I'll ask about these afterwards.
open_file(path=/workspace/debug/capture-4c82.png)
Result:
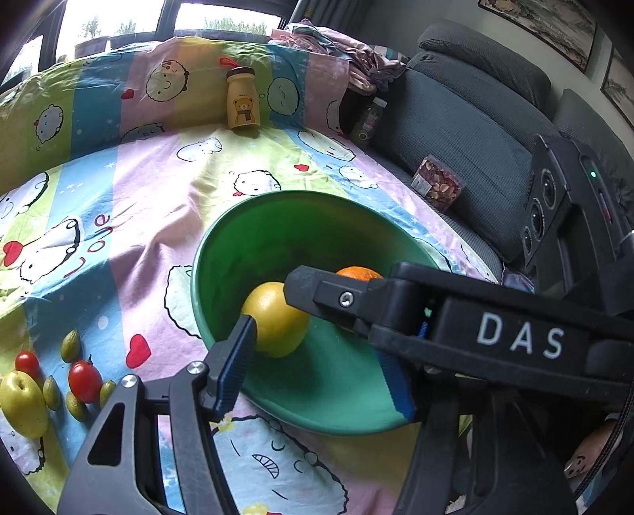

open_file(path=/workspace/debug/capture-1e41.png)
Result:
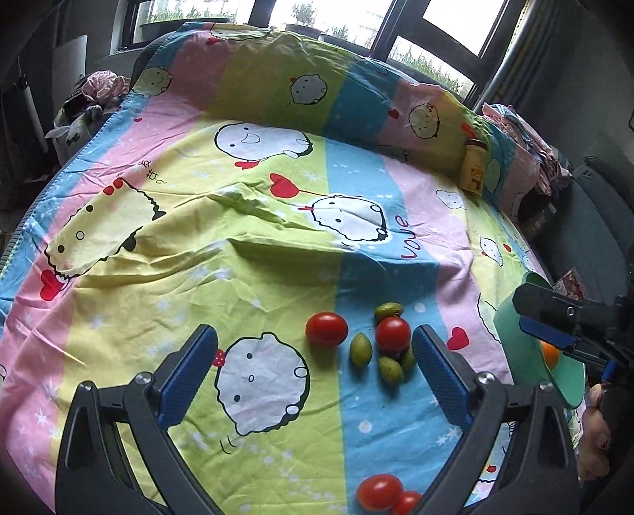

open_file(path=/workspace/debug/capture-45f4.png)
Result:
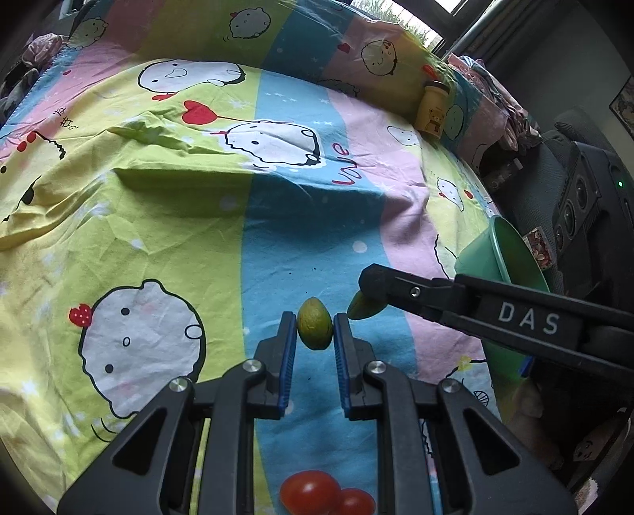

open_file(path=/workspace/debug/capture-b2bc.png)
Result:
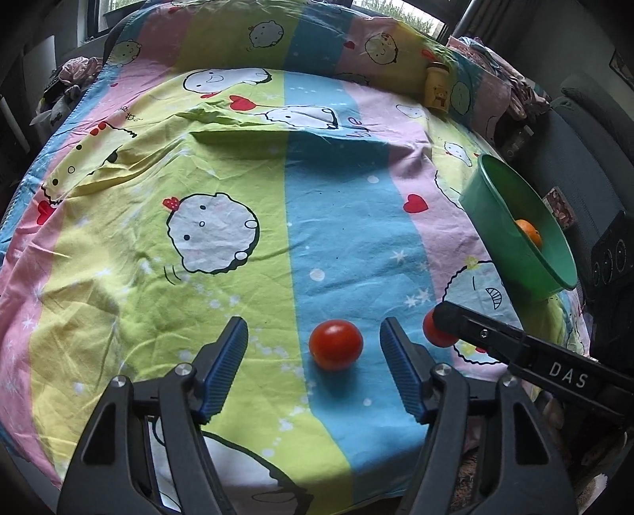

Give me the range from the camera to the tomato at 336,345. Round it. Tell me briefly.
Approximately 13 cm.
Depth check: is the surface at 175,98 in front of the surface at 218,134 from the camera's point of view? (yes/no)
No.
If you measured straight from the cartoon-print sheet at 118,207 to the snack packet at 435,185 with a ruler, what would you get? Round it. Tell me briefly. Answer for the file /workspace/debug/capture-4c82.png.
~64 cm
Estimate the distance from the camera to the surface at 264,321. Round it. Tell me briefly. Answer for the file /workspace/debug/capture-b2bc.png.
15 cm or so.
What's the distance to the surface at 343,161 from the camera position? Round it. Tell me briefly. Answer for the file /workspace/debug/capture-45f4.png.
The depth is 25 cm.
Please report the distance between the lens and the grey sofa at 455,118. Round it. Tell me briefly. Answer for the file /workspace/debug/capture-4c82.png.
I'd say 55 cm.
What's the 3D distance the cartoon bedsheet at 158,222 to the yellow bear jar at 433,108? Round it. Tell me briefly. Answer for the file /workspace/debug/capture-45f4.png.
My estimate is 56 cm.
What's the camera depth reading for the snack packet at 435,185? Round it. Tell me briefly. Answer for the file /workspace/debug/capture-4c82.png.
I'd say 54 cm.
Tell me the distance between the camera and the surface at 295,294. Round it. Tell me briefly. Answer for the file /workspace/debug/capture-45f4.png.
It's about 16 cm away.
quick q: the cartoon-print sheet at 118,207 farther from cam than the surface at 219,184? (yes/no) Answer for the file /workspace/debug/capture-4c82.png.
No.
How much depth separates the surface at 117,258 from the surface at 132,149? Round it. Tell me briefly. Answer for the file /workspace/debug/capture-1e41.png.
Around 10 cm deeper.
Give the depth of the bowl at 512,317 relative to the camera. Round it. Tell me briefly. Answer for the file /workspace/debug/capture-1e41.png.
Estimated at 20 cm.
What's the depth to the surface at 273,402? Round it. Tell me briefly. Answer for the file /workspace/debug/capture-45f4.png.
Depth: 7 cm.
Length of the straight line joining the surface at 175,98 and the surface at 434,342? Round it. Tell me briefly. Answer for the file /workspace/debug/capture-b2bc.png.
~45 cm
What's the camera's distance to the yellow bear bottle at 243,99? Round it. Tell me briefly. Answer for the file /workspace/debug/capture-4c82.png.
Looks like 39 cm.
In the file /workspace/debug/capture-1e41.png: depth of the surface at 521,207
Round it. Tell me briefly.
I'd say 61 cm.
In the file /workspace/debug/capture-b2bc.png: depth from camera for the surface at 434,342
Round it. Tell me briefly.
The depth is 14 cm.
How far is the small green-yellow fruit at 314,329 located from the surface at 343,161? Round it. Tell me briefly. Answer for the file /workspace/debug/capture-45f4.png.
The distance is about 20 cm.
